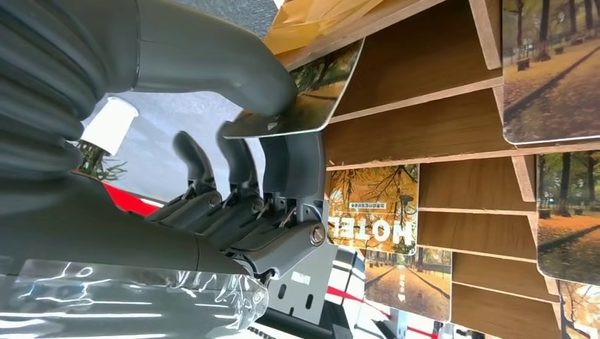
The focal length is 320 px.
Looking at this photo, what's the depth of the surface at (545, 320) (centimetres)? Tell me briefly.
I'd say 16.3 centimeters.

